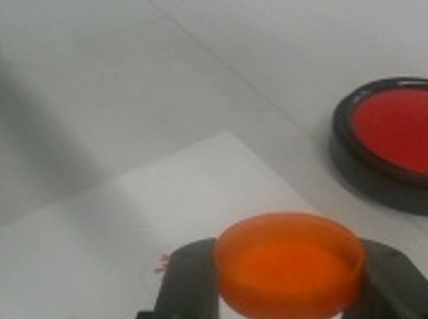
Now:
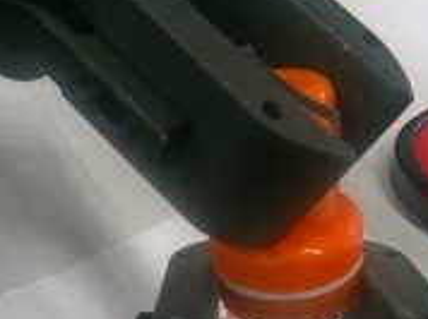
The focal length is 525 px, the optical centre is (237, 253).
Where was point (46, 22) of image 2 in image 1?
moved
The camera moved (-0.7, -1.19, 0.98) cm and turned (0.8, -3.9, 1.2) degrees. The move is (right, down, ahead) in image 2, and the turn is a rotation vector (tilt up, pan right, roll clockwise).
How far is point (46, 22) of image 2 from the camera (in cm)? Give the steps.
Same point in image 1: it moved, so can't triangulate
Depth ~ 6.5 cm
